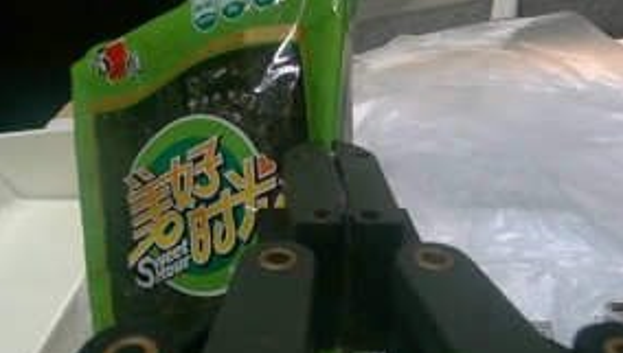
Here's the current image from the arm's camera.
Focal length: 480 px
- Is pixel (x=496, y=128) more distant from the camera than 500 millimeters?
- no
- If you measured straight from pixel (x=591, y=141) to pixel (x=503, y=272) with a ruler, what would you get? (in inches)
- Close to 3.1 inches.
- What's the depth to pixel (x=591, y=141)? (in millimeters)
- Pixel (x=591, y=141) sits about 245 millimeters away.
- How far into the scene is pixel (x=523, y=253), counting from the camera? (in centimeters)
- The depth is 25.7 centimeters.
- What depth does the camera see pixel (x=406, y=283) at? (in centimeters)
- Approximately 7.0 centimeters.
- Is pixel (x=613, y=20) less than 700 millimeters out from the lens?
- no
